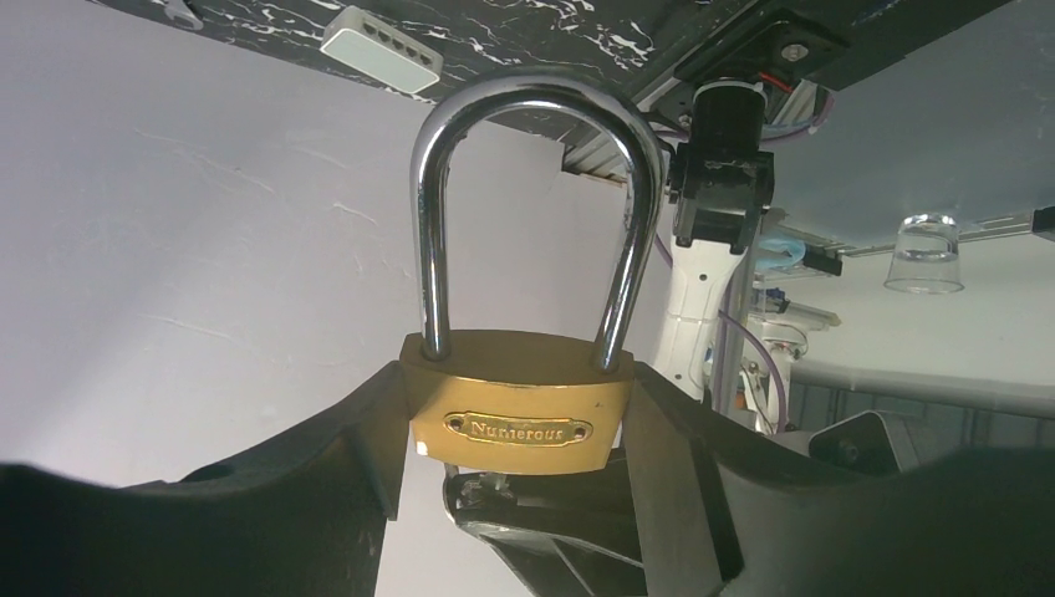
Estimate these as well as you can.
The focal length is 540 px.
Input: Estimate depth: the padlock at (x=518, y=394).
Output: 125 mm
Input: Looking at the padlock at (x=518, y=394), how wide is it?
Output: 49 mm
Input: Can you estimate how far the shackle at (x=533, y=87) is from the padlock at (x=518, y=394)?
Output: 67 mm
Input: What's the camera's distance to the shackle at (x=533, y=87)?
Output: 91 mm
